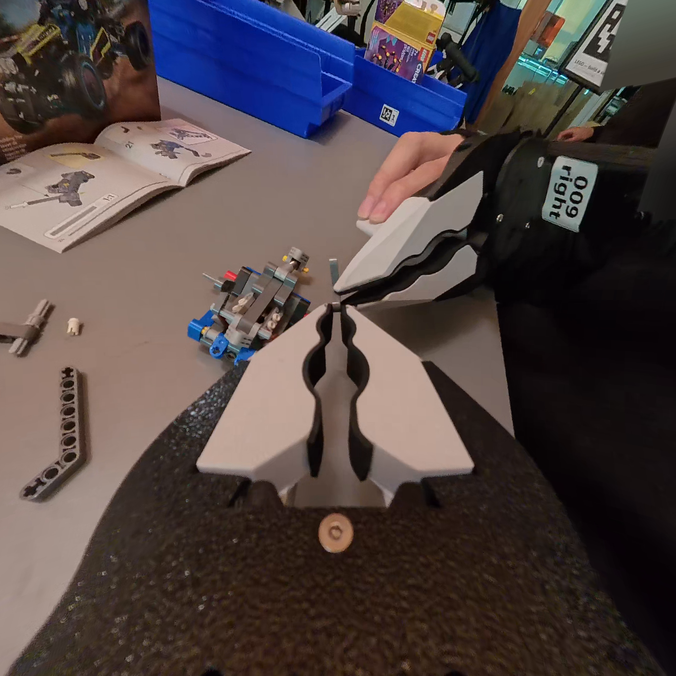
closer to viewer point 127,278 vs point 159,180: point 127,278
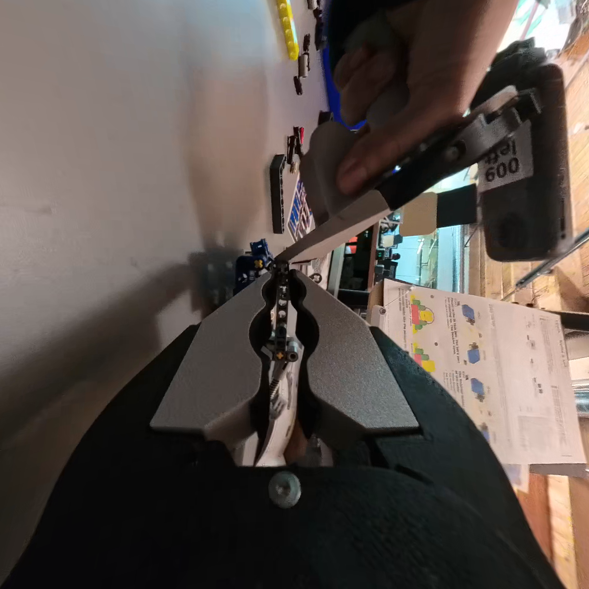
closer to viewer point 37,163 vs point 525,277: point 37,163
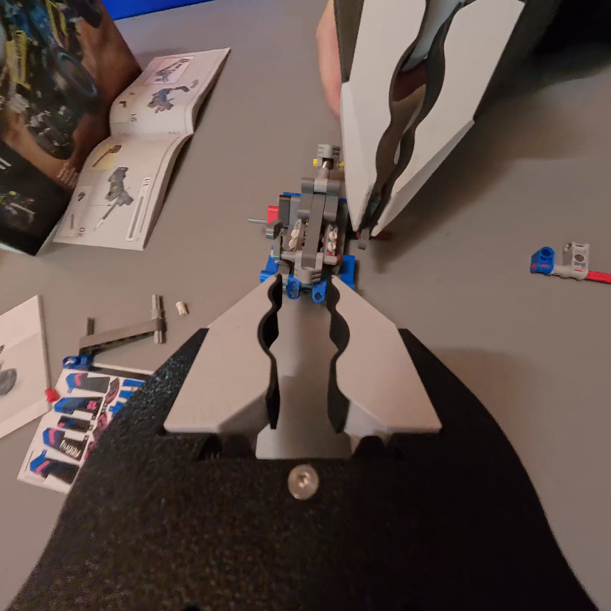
closer to viewer point 490,98 vs point 337,149: point 490,98
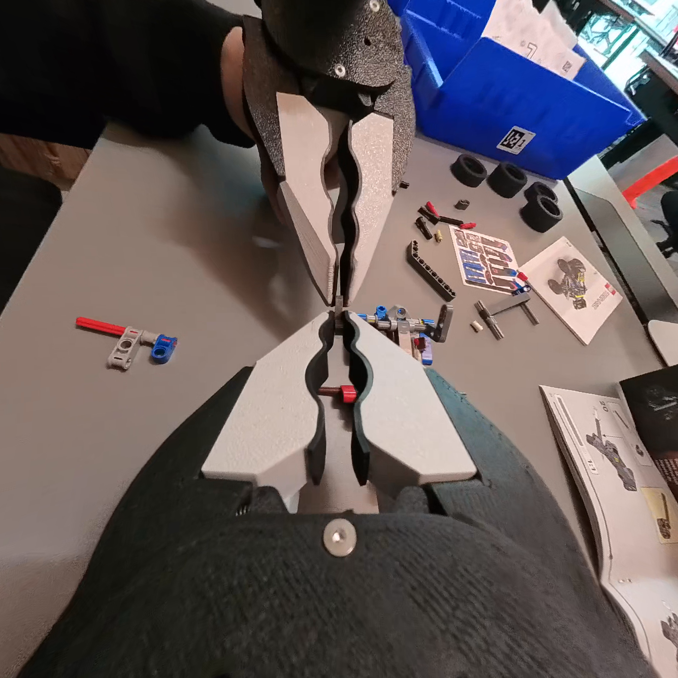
closer to viewer point 458,493 vs point 351,291: point 458,493
